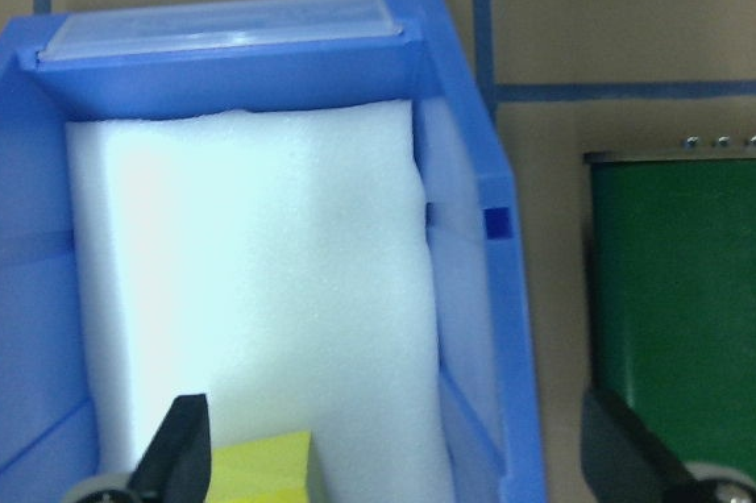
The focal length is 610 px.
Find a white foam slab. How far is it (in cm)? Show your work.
Position in the image: (253, 256)
Edges: (84, 327), (432, 298)
Size in pixels = sqrt((432 - 84)**2 + (327 - 298)**2) = 349 px
True size ~ 16.5 cm
Distance from the camera = focal length * true size / size in pixels = 610 * 16.5 / 349 = 28.8 cm
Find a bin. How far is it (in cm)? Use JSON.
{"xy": [7, 429], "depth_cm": 23.0}
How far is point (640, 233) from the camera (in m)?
0.259
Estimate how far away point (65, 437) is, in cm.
26.6
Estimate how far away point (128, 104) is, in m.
0.290
